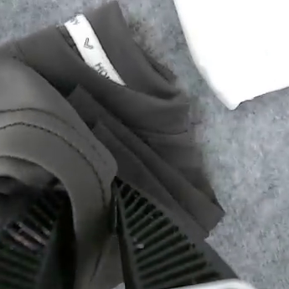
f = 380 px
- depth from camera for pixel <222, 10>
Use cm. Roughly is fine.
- The camera is 19cm from pixel <222, 10>.
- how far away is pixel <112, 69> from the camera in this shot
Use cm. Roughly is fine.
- Pixel <112, 69> sits about 18cm away.
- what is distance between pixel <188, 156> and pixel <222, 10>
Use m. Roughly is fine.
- They're about 0.08m apart.
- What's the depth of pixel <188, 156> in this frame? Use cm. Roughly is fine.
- It's about 20cm away.
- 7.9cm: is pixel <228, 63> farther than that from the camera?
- Yes
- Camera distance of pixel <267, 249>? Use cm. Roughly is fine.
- It's about 22cm away.
